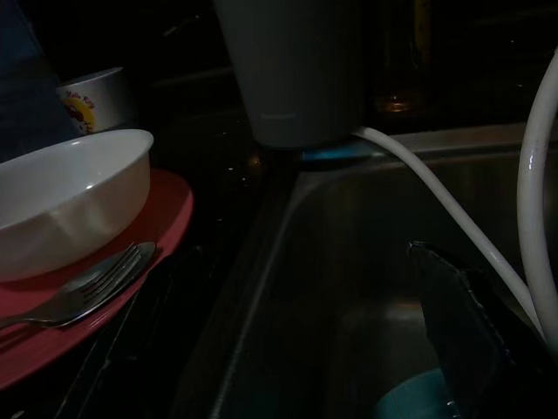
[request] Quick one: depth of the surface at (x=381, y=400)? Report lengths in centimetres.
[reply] 30.1 cm
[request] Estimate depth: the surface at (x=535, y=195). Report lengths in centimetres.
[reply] 16.3 cm
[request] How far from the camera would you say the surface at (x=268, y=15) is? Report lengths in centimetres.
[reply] 25.0 cm
